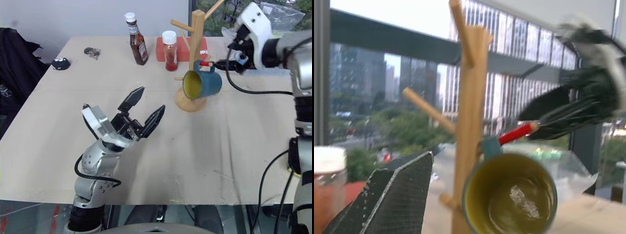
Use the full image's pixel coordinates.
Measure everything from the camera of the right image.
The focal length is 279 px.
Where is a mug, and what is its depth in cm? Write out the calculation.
Location: (510, 198)
Edge pixels: (464, 189), (555, 211)
Size in pixels = √((555 - 464)² + (211 - 189)²) = 94 px
Real size ≈ 8.2 cm
Depth = focal length · real size / size in pixels = 279 · 8.2 / 94 = 24.3 cm
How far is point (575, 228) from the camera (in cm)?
52.5
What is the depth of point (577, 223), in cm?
55.5
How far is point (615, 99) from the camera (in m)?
0.271
